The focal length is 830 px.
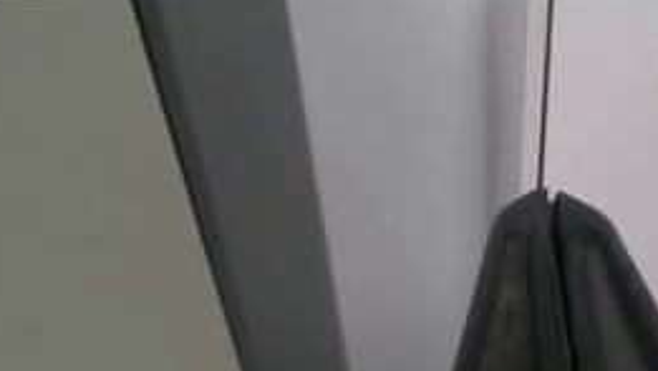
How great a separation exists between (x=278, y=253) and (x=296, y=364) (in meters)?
0.108

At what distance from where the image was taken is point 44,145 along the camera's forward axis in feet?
1.407

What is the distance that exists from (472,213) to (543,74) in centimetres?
42.7

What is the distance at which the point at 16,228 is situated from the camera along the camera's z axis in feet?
1.533

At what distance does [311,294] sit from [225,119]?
29.4cm

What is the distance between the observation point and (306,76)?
27.55 inches

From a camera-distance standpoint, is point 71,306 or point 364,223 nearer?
point 71,306

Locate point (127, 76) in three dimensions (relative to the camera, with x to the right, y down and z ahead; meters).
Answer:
(-0.088, -0.047, 0.400)

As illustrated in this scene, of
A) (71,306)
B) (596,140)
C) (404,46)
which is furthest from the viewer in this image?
(404,46)

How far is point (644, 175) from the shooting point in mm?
391

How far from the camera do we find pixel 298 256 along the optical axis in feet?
2.222

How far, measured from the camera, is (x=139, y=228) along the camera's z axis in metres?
0.461

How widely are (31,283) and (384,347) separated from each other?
49.3cm

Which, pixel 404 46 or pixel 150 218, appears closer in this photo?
pixel 150 218

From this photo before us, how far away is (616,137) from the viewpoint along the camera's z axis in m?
0.378

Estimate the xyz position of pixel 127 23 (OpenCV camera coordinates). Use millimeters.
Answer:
(-83, -68, 380)

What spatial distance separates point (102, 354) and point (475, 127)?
0.354 metres

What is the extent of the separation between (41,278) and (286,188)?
0.661ft

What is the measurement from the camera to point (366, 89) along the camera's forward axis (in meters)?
0.701

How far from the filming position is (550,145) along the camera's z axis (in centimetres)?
38.8

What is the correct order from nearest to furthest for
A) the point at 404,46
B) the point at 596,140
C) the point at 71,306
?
the point at 596,140
the point at 71,306
the point at 404,46

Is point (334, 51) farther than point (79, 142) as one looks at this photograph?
Yes

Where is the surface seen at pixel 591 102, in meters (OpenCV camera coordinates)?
(0.119, -0.038, 0.366)
